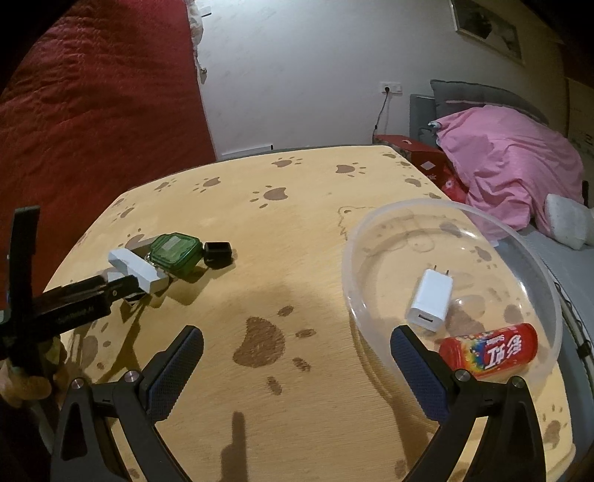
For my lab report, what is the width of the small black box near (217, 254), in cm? 3.1 centimeters
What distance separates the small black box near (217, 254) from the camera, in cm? 22.3 centimeters
